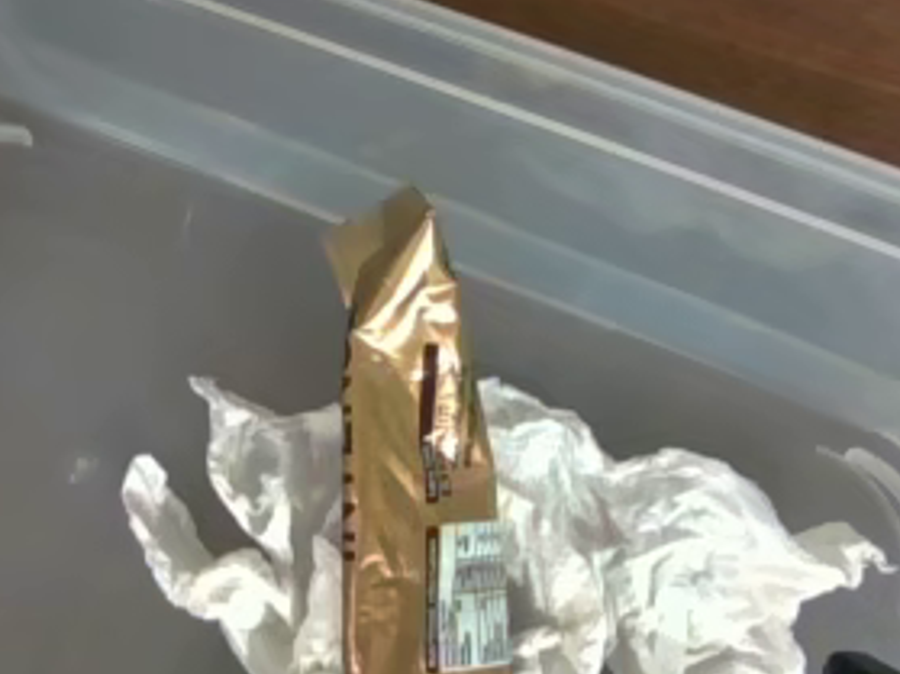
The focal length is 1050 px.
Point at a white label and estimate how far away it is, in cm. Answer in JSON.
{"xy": [475, 646], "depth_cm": 21.3}
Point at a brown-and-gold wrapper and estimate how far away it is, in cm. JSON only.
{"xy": [424, 572], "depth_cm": 21.0}
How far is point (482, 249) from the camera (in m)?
0.261
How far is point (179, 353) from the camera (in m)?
0.265
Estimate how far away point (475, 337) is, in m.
0.261
